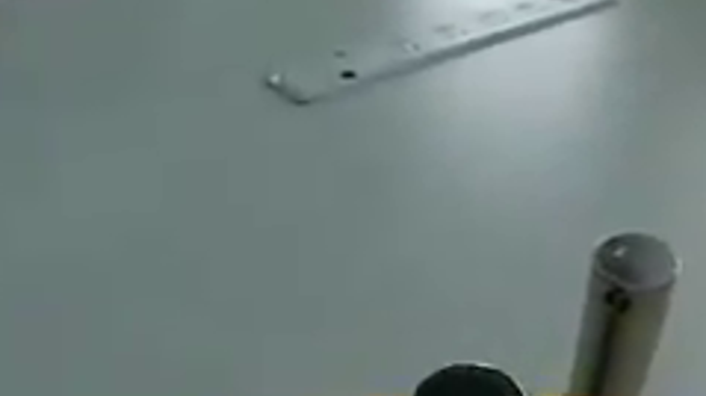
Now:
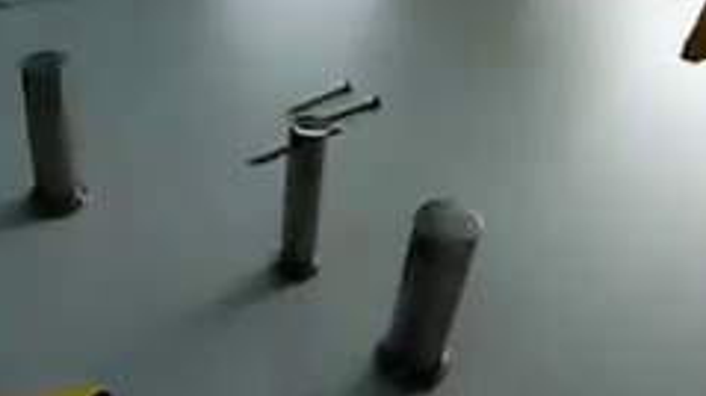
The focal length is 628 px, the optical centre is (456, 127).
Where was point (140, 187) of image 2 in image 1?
[690, 380]
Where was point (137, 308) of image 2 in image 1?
out of view
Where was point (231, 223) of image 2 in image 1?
out of view
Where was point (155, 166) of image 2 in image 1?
[687, 341]
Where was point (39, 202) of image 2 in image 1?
out of view
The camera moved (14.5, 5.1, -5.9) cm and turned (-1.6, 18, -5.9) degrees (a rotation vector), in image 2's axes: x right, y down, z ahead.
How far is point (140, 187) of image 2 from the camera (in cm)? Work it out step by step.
Same point in image 1: (690, 380)
Lens distortion: too large to triangulate
Depth ≈ 24.8 cm
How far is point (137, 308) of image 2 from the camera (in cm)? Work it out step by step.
Same point in image 1: out of view, so can't triangulate
Depth ≈ 19.2 cm
